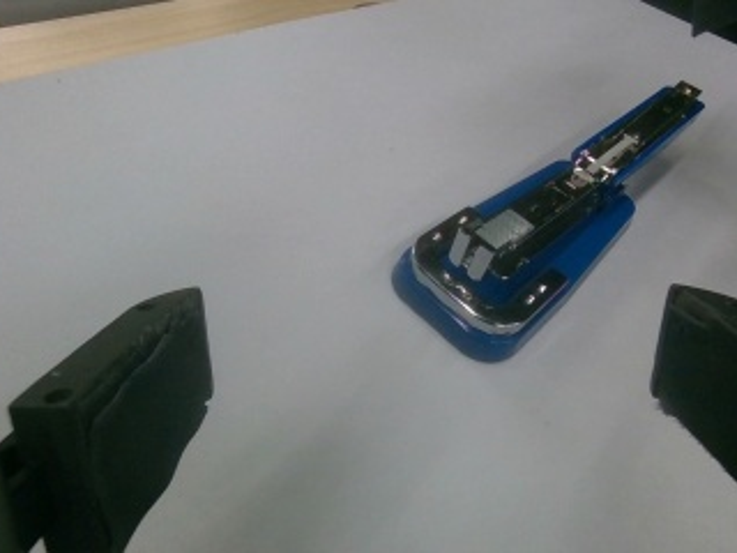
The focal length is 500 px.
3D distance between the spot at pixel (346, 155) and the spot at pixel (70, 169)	125 mm
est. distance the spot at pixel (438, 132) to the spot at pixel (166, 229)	156 mm
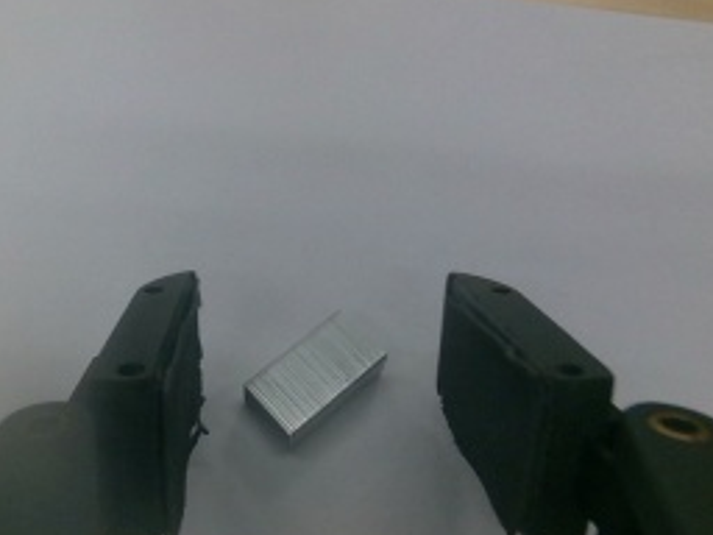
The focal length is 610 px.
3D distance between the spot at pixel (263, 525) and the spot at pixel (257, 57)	122 mm
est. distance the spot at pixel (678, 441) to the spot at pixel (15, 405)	101 mm
